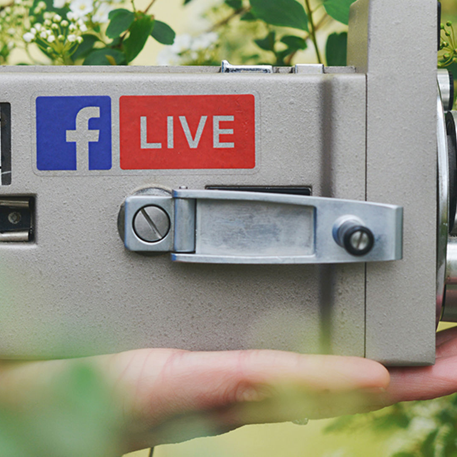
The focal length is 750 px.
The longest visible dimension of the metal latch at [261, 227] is 7cm.
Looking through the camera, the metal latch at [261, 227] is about 18cm away.
